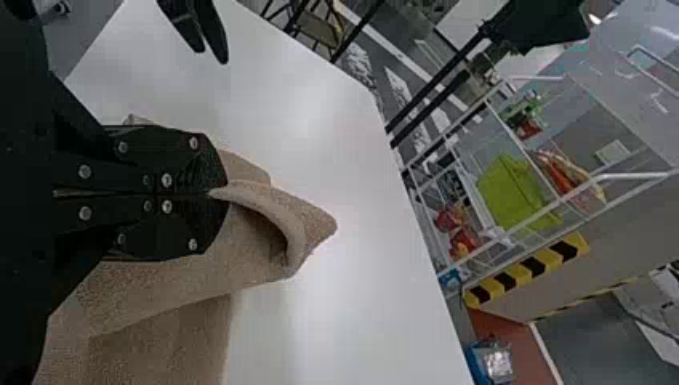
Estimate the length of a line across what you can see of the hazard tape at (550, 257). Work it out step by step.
Real size ≈ 79.2 cm
Opposite edges: (467, 301), (583, 240)
Size in pixels = √((583 - 467)² + (301 - 240)²) = 131 px
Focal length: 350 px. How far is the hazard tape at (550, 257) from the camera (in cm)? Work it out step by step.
Distance from the camera = focal length × real size / size in pixels = 350 × 79.2 / 131 = 211.6 cm
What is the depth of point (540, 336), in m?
2.740
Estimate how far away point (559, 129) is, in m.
2.170
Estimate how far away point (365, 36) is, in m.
5.208
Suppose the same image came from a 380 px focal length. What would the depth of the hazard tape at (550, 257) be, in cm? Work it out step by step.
Distance from the camera = focal length × real size / size in pixels = 380 × 79.2 / 131 = 229.7 cm
